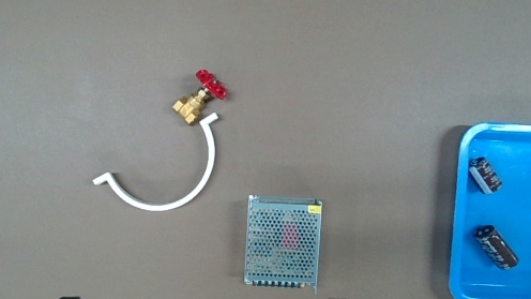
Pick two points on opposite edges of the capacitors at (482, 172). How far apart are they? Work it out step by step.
Physical size: about 5.3 cm
Endpoints: (474, 159), (494, 191)
Apparent size = sqrt((494 - 474)^2 + (191 - 159)^2) = 38 px
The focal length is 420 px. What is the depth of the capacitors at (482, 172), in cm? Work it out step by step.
Depth = focal length * physical size / apparent size = 420 * 5.3 / 38 = 58.6 cm
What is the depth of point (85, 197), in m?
0.605
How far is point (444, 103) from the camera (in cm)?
60.5
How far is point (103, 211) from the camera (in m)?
0.606
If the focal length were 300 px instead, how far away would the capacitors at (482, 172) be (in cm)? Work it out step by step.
Depth = focal length * physical size / apparent size = 300 * 5.3 / 38 = 41.8 cm
